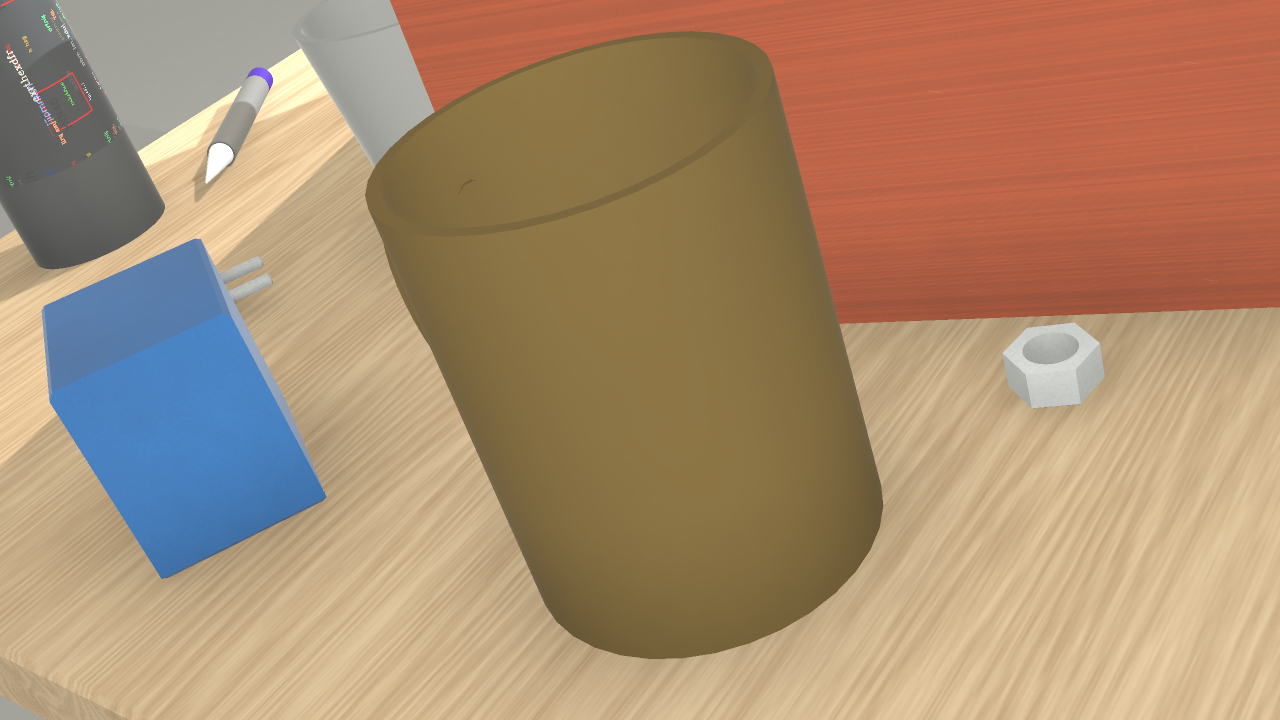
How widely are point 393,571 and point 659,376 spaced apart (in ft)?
0.406

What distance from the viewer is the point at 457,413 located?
1.326ft

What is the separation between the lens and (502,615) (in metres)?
0.324

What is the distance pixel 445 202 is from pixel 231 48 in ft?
11.229

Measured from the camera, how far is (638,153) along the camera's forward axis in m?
0.319

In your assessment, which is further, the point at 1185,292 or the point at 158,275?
the point at 158,275

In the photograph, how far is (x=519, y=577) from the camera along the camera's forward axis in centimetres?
33.4

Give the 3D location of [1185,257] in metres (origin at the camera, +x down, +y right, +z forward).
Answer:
(-0.025, 0.130, 0.335)

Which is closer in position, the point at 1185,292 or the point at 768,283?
the point at 768,283

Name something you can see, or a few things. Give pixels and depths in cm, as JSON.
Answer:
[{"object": "nut", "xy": [1054, 365], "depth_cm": 32.4}, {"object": "mug", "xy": [640, 338], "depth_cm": 25.3}]

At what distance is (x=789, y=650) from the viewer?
0.946 feet

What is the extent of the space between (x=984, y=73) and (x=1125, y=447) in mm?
92

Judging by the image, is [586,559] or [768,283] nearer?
[768,283]

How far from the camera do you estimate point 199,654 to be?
346mm

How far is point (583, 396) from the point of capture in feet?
0.852

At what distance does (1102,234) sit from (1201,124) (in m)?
0.036

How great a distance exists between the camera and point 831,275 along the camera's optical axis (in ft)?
1.233

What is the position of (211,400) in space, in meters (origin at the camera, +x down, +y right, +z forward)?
(0.010, -0.110, 0.361)
